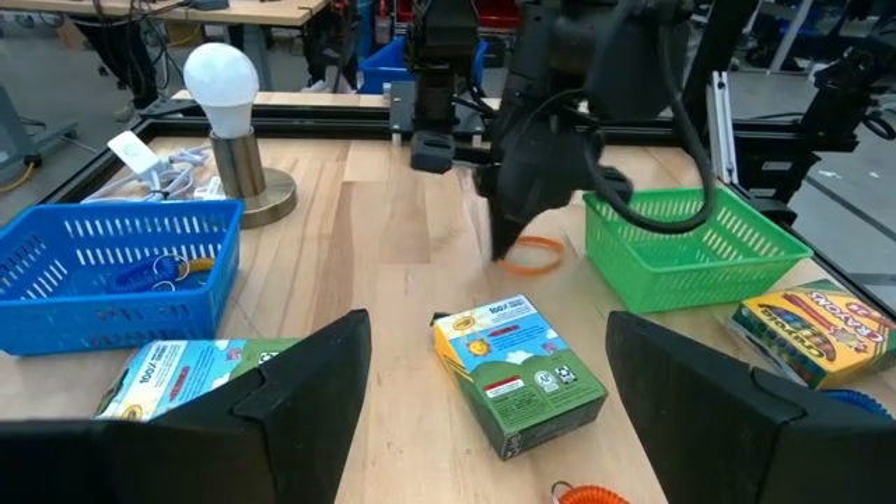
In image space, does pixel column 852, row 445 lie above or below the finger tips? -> below
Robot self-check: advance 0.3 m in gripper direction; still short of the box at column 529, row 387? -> nope
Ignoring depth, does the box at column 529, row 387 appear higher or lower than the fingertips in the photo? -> lower
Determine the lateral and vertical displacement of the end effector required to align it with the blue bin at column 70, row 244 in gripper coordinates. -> left 0.309 m / down 0.056 m
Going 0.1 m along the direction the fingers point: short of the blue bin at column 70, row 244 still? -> yep
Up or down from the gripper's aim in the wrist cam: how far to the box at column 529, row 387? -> down 0.110 m
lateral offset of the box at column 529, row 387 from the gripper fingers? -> right 0.036 m
